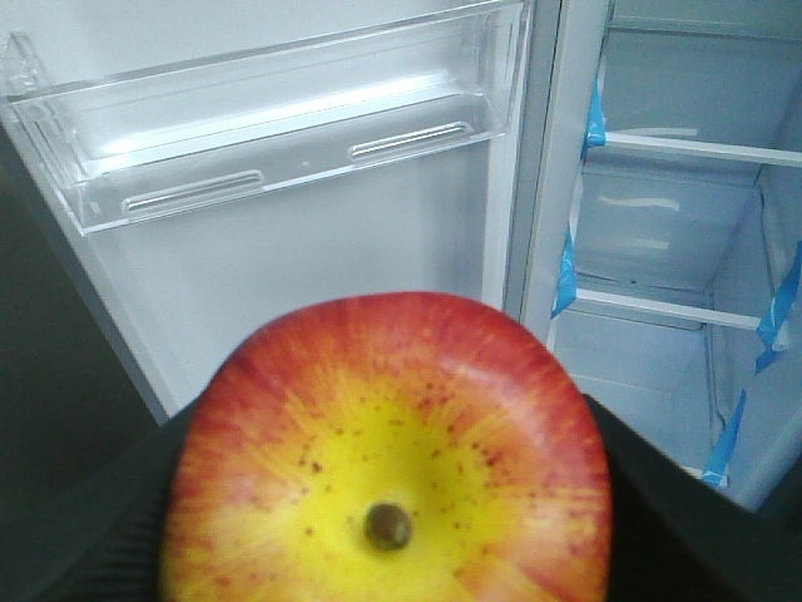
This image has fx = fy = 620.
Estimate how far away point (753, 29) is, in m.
0.853
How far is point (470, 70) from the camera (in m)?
0.407
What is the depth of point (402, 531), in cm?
8.4
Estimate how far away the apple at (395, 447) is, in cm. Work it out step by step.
Actual size ~ 6.0 cm
Endpoints: (183, 447), (603, 447)
Apparent size = 603 - 183 = 420 px
Depth = focal length * actual size / apparent size = 620 * 6.0 / 420 = 8.9 cm
